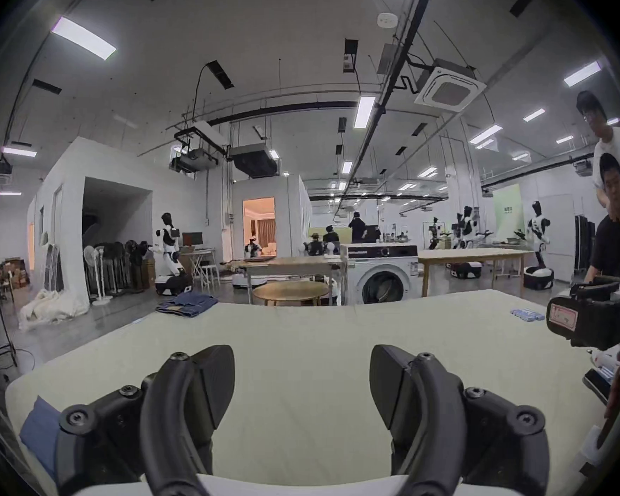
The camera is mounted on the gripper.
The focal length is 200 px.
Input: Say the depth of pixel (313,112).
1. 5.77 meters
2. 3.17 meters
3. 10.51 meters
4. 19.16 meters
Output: 1
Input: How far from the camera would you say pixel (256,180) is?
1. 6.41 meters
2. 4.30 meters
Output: 1
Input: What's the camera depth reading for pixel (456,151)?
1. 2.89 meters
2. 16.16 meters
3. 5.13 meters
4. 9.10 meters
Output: 3
